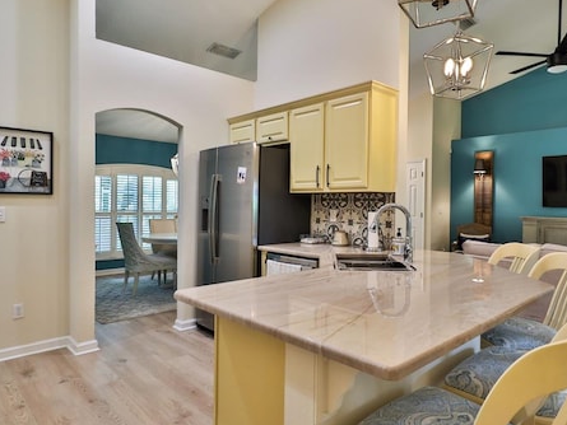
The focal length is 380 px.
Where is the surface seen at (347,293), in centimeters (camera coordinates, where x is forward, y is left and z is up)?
(136, -23, -29)

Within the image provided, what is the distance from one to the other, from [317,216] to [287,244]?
20.1 inches

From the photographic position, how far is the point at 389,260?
2.23 meters

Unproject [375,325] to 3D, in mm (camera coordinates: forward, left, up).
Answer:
(1003, -247, -300)

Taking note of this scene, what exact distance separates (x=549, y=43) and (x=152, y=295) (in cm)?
717

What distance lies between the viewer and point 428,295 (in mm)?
1320

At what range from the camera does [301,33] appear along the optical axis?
4000 mm

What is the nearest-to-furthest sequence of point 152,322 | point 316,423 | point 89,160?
point 316,423 → point 89,160 → point 152,322

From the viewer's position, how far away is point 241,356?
1.34 m

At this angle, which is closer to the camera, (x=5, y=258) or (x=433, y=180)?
(x=5, y=258)

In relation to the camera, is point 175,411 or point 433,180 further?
point 433,180

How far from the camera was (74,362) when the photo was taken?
3256 mm

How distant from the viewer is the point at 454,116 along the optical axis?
7775mm

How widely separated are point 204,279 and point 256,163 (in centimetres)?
137

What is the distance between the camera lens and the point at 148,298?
17.2ft

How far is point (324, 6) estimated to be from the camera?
12.4 feet

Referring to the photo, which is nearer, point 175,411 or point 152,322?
point 175,411

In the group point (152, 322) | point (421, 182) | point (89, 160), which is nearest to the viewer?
point (89, 160)

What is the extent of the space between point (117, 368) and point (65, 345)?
82 centimetres

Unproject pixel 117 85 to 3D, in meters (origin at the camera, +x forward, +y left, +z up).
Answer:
(3.58, 1.46, 1.14)

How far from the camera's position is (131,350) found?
345 cm

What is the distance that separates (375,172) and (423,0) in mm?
1733

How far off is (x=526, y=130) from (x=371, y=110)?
583cm
